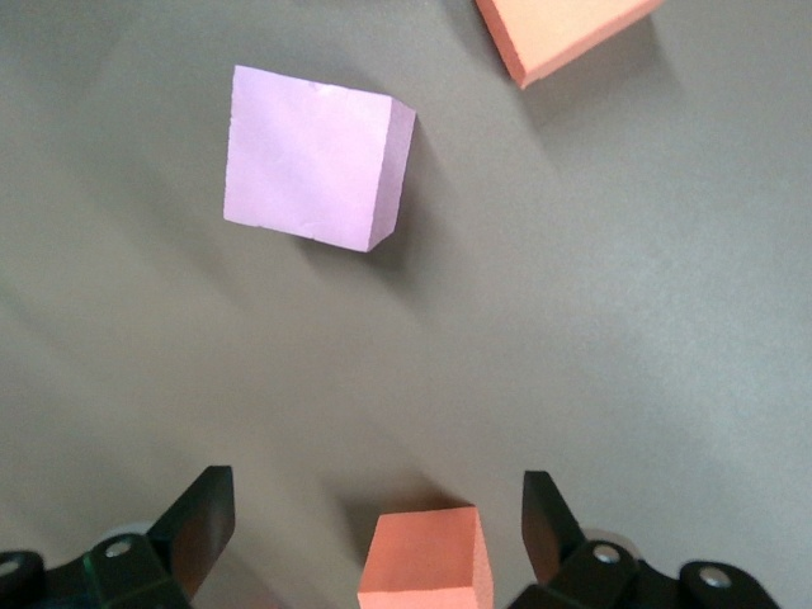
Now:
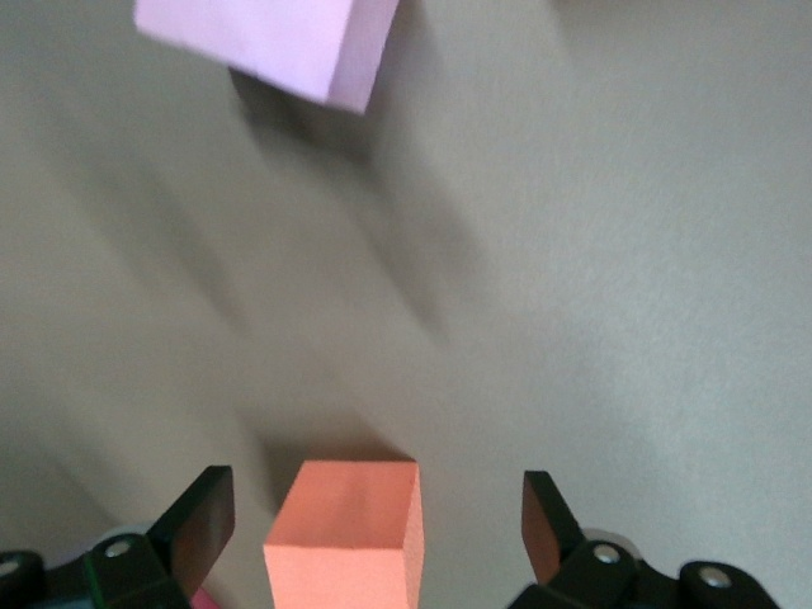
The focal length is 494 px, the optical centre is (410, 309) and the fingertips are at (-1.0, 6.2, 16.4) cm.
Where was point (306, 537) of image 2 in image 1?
[390, 583]
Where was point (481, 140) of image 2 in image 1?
[491, 238]
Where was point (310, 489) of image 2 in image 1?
[388, 539]
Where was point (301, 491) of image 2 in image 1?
[381, 542]
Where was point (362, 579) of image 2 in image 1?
out of view
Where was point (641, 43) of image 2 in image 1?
[610, 147]
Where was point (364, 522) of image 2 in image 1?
[438, 564]
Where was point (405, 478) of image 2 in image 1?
[467, 522]
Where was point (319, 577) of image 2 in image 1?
out of view
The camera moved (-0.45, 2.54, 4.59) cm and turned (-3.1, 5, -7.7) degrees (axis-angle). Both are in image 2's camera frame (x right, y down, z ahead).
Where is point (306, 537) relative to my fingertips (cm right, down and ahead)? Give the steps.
Same point in image 1: (390, 583)
Lens distortion: small
Corrected for the turn = (390, 583) rotated by (3.1, -5, 7.7) degrees = (314, 544)
Shift in x = 314 - 306 = 8 px, too small to triangulate
Estimated depth ≈ 21.0 cm
Right of the camera = (x - centre x) * depth / focal length = (306 - 410) * 21.0 / 494 = -4.4 cm
Down from the camera = (y - centre y) * depth / focal length = (537 - 309) * 21.0 / 494 = 9.7 cm
Offset = (right, down, depth) - fingertips = (-4.4, 9.7, 21.0) - (-1.0, 6.2, 16.4) = (-3.4, 3.5, 4.6) cm
If I closed now, would that point be between the fingertips? no
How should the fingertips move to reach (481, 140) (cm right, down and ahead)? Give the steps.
Same point in image 1: (491, 238)
Lens distortion: small
Corrected for the turn = (491, 238) rotated by (3.1, -5, 7.7) degrees = (458, 220)
Shift in y = 220 - 140 = 80 px
Pixels from centre = 220 - 309 = -89 px
Depth = (focal length * move down - pixels from centre * move ahead) / shift = (494 * 2.54 - (-89) * 4.59) / 80 = (1254.76 - (-408.51)) / 80 = 1663.27 / 80 = 20.8 cm
Right of the camera = (x - centre x) * depth / focal length = (481 - 410) * 20.8 / 494 = 3.0 cm
Down from the camera = (y - centre y) * depth / focal length = (140 - 309) * 20.8 / 494 = -7.1 cm
Offset = (right, down, depth) - fingertips = (3.0, -7.1, 20.8) - (-1.0, 6.2, 16.4) = (4.0, -13.3, 4.4) cm
If I closed now, would that point be between the fingertips? no
